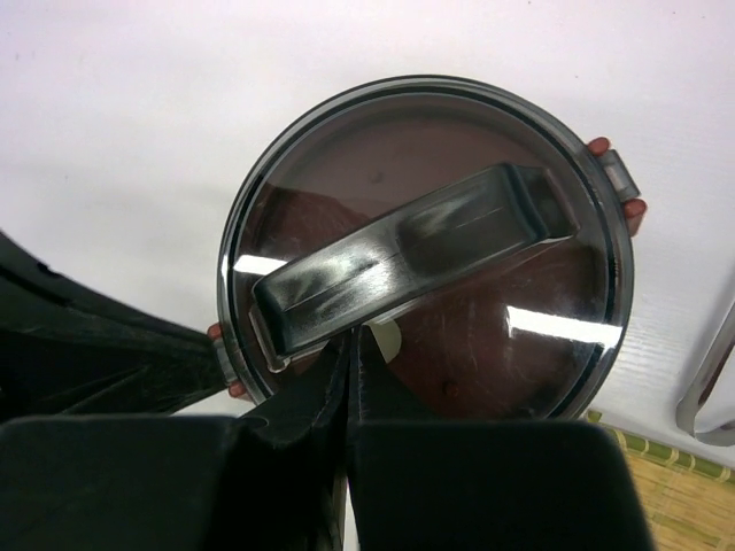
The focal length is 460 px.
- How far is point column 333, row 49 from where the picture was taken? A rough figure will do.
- ~36 cm
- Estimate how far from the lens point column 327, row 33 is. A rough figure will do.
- ~36 cm
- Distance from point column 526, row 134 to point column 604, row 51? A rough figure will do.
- ~21 cm
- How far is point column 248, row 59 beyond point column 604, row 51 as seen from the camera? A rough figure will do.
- ~6 cm
